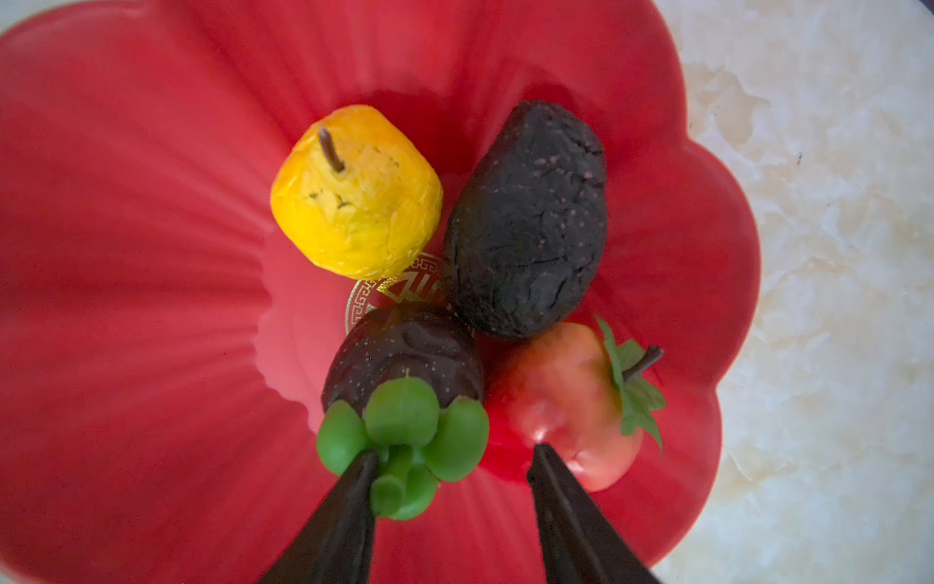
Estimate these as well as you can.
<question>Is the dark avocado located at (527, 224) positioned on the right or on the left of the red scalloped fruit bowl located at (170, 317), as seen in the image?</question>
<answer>Right</answer>
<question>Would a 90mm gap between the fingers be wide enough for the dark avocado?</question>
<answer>Yep</answer>
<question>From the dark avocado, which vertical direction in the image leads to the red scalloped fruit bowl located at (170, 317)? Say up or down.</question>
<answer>Down</answer>
